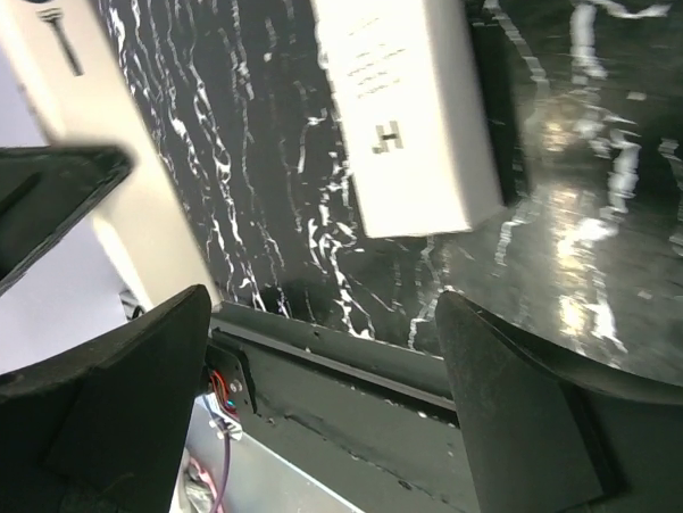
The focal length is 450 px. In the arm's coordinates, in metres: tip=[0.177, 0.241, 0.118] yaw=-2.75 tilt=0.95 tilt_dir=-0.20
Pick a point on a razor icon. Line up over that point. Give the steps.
Razor icon: pixel (52, 15)
Where the gripper would land: (487, 228)
Error right in the picture ≈ -0.133 m
Error up in the picture ≈ 0.094 m
Picture right, in the arm's axes = (cos(yaw), sin(yaw)) = (cos(-2.75), sin(-2.75)) = (-0.924, -0.382)
Picture up, in the arm's axes = (-sin(yaw), cos(yaw)) = (0.382, -0.924)
Move = error right · picture right + error up · picture up = -0.133 · (-0.924, -0.382) + 0.094 · (0.382, -0.924) = (0.159, -0.036) m
Target = tip + move = (0.177, 0.241) + (0.159, -0.036) = (0.336, 0.205) m
Length of the move = √(0.159² + (-0.036)²) = 0.163 m
Already lined up (within 0.02 m)? 0.163 ≥ 0.02, so no
